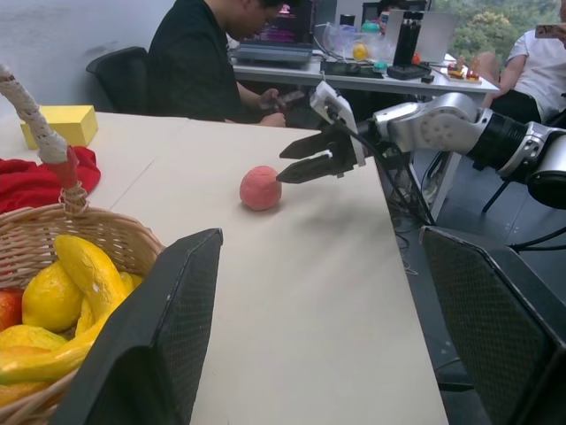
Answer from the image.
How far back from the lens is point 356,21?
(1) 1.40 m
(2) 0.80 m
(1)
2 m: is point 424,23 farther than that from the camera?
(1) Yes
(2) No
(2)
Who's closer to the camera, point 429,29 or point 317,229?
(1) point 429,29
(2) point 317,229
(2)
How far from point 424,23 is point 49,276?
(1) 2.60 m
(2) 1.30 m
(2)
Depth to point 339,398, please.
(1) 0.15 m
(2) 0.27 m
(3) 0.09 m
(2)
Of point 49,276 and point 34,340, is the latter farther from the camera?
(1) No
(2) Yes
(1)
